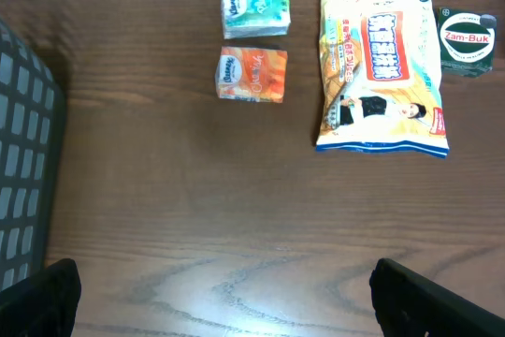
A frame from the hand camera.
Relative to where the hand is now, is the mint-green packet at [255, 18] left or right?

Right.

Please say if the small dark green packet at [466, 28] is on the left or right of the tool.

Right.

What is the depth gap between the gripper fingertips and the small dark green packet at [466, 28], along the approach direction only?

Approximately 11.2in.

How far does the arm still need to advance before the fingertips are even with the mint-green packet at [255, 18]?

Approximately 11.7in.

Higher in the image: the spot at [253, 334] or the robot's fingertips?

The robot's fingertips.

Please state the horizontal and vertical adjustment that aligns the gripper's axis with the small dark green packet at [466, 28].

Right 10.3in, up 2.6in.

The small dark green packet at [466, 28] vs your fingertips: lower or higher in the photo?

Higher.

